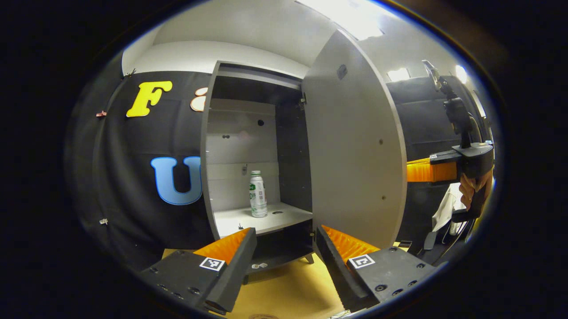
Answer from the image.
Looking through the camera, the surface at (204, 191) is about 315 millimetres away.
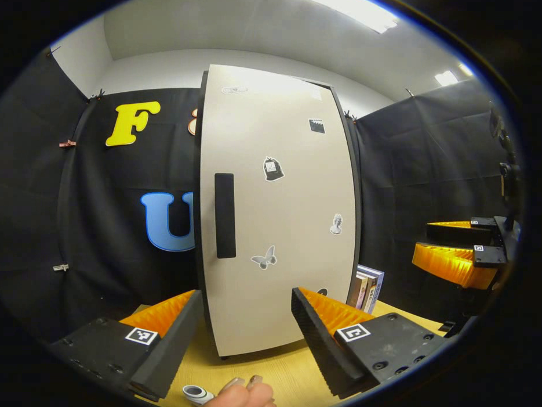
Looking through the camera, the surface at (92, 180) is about 590 millimetres away.
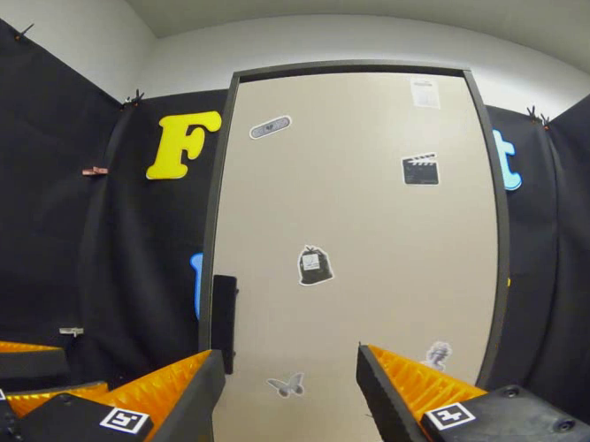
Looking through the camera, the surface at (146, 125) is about 972 millimetres away.
